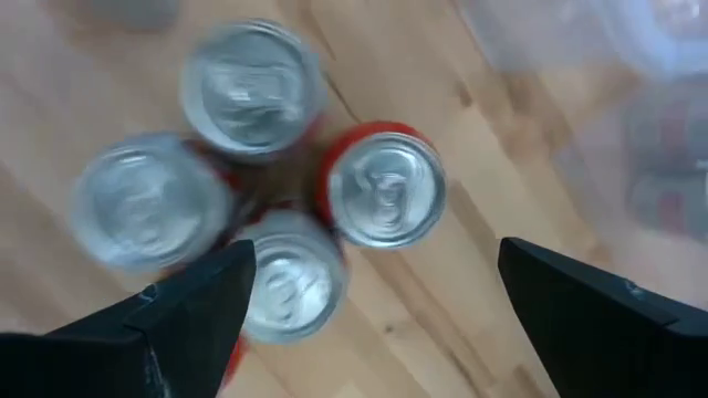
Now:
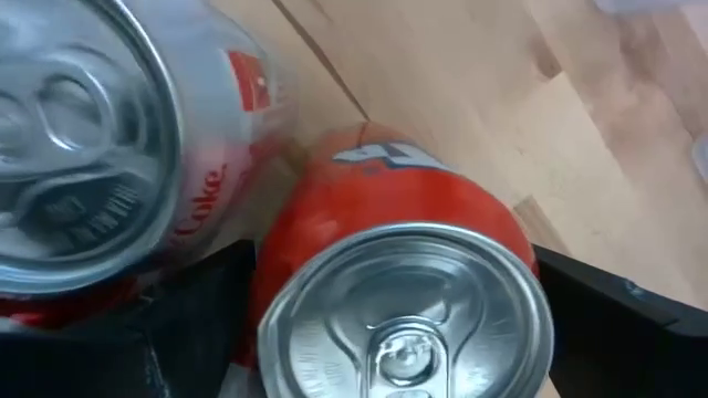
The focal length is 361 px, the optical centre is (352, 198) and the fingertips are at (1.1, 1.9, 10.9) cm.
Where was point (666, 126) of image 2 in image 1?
[537, 141]
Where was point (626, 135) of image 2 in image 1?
[514, 145]
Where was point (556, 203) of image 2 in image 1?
[473, 185]
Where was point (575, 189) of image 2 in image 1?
[486, 178]
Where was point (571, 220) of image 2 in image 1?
[483, 196]
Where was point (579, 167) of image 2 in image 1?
[487, 164]
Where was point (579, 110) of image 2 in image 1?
[485, 126]
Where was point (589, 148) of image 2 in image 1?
[491, 153]
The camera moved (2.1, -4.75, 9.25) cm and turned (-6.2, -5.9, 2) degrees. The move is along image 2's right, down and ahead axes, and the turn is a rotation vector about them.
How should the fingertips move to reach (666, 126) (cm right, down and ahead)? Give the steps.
In image 1: (537, 141)
Lens distortion: small
With the camera's turn undone = (537, 141) rotated by (6.2, 5.9, -2) degrees = (589, 87)
Shift in x = 589 - 666 = -77 px
Pixels from centre = 589 - 352 = 237 px
Depth = (focal length * move right - pixels from centre * move ahead) / shift = (361 * 2.1 - 237 * 9.25) / (-77) = (758.1 - 2192.25) / (-77) = -1434.15 / (-77) = 18.6 cm
Right of the camera ≈ 16.4 cm
Down from the camera ≈ -3.7 cm
Offset = (right, down, depth) - fingertips = (16.4, -3.7, 18.6) - (1.1, 1.9, 10.9) = (15.3, -5.6, 7.7) cm
Is that point where the fingertips would close? no
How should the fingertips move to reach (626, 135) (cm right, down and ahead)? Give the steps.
In image 1: (514, 145)
Lens distortion: small
With the camera's turn undone = (514, 145) rotated by (6.2, 5.9, -2) degrees = (563, 93)
Shift in x = 563 - 626 = -63 px
Pixels from centre = 563 - 352 = 211 px
Depth = (focal length * move right - pixels from centre * move ahead) / shift = (361 * 2.1 - 211 * 9.25) / (-63) = (758.1 - 1951.75) / (-63) = -1193.65 / (-63) = 18.9 cm
Right of the camera ≈ 14.6 cm
Down from the camera ≈ -3.3 cm
Offset = (right, down, depth) - fingertips = (14.6, -3.3, 18.9) - (1.1, 1.9, 10.9) = (13.5, -5.2, 8.0) cm
Is that point where the fingertips would close? no
